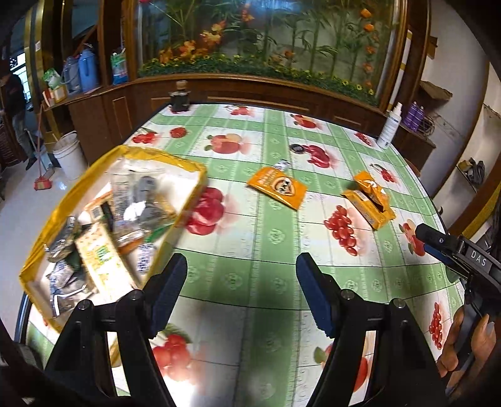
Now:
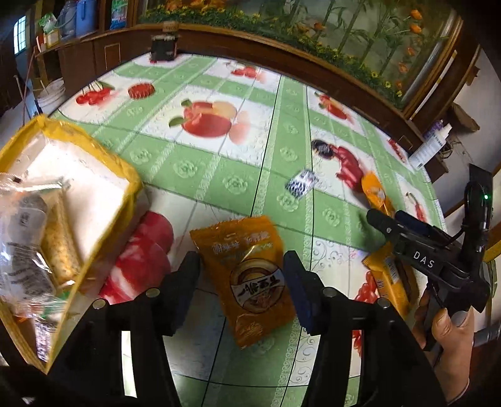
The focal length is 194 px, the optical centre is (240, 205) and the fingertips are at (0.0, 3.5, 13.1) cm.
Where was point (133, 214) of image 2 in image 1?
[202, 187]
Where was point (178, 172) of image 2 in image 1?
[217, 170]
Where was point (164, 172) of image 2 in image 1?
[210, 171]
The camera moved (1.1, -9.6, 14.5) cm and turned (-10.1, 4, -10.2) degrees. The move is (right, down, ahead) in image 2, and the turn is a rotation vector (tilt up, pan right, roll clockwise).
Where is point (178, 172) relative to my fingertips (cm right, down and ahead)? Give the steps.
Same point in image 1: (217, 170)
Lens distortion: small
With the camera's turn undone = (217, 170) rotated by (10.1, -4, 10.2) degrees = (212, 128)
Shift in y = 128 − 172 = -44 px
Pixels from centre = 128 − 205 = -77 px
Depth = (focal length × move down − pixels from centre × move ahead) ÷ shift = (194 × (-9.6) − (-77) × 14.5) ÷ (-44) = (-1862.4 − (-1116.5)) ÷ (-44) = -745.9 ÷ (-44) = 17.0 cm
Right of the camera ≈ -5.8 cm
Down from the camera ≈ -3.0 cm
From the fingertips = (right, down, depth) − fingertips = (-5.8, -3.0, 17.0) − (0.0, 3.5, 13.1) = (-5.8, -6.5, 3.9) cm
Is that point where the fingertips would close? no
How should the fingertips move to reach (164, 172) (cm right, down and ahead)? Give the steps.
Same point in image 1: (210, 171)
Lens distortion: small
With the camera's turn undone = (210, 171) rotated by (10.1, -4, 10.2) degrees = (204, 127)
Shift in y = 127 − 172 = -45 px
Pixels from centre = 127 − 205 = -78 px
Depth = (focal length × move down − pixels from centre × move ahead) ÷ shift = (194 × (-9.6) − (-78) × 14.5) ÷ (-45) = (-1862.4 − (-1131)) ÷ (-45) = -731.4 ÷ (-45) = 16.3 cm
Right of the camera ≈ -6.8 cm
Down from the camera ≈ -3.0 cm
From the fingertips = (right, down, depth) − fingertips = (-6.8, -3.0, 16.3) − (0.0, 3.5, 13.1) = (-6.8, -6.5, 3.2) cm
Is that point where the fingertips would close? no
